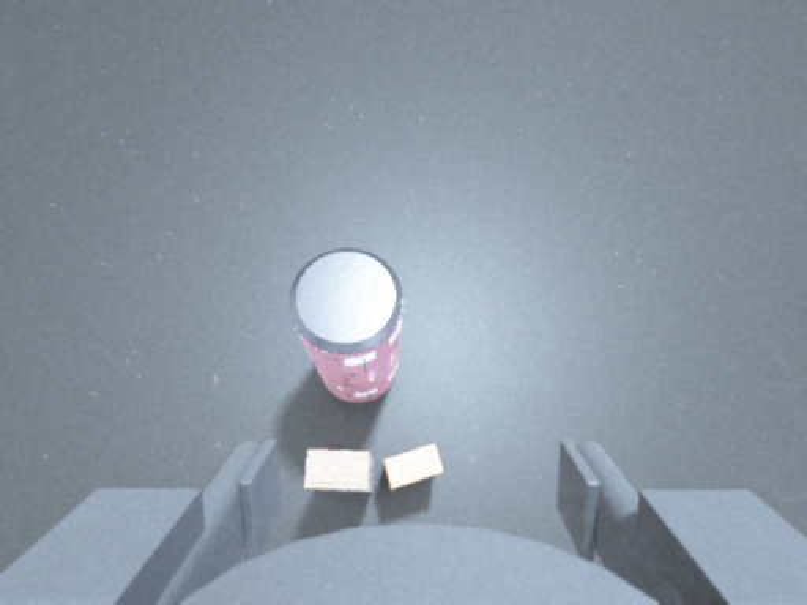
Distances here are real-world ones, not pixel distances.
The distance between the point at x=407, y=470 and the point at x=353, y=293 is 11.3 cm.
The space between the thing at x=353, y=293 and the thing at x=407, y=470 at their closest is 4.3 cm.
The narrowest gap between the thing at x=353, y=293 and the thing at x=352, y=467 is 3.9 cm.
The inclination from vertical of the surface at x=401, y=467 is 90°.
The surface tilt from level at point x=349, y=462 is 0°.
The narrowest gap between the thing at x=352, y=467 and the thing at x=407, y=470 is 0.7 cm.
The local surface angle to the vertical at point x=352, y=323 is 90°.
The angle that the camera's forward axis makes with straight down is 21°.
